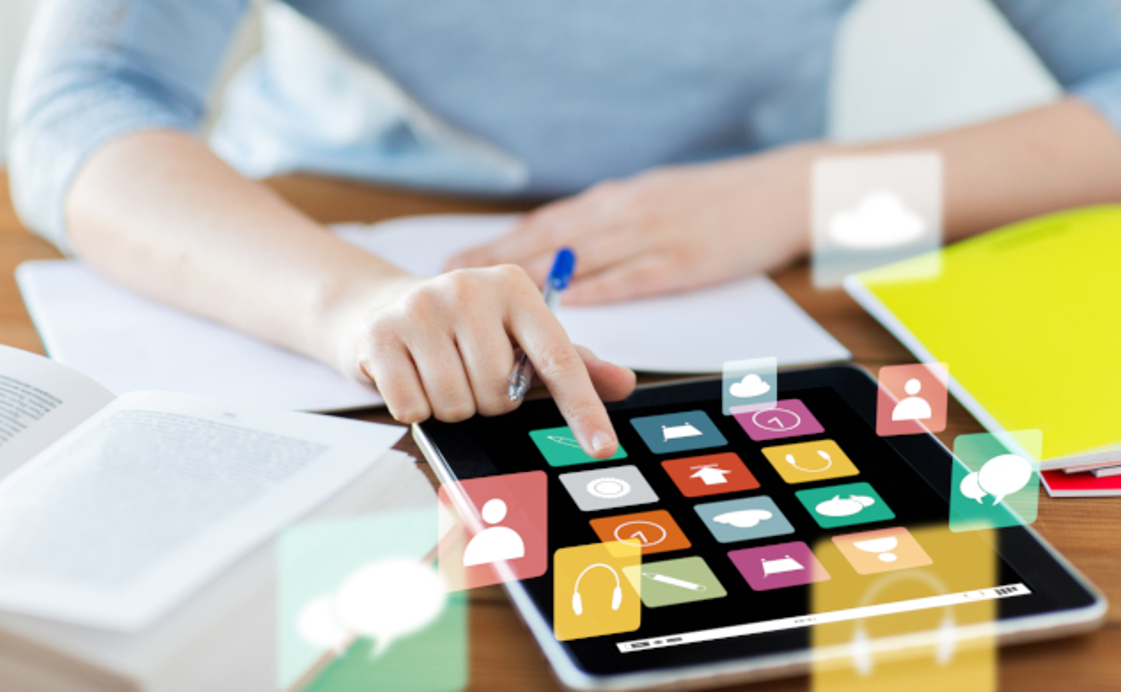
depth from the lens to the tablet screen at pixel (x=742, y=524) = 542mm.
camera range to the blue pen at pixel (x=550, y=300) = 700mm.
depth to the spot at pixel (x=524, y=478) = 562mm.
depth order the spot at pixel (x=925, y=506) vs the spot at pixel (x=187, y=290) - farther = The spot at pixel (x=187, y=290).
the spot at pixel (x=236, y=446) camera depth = 537mm.
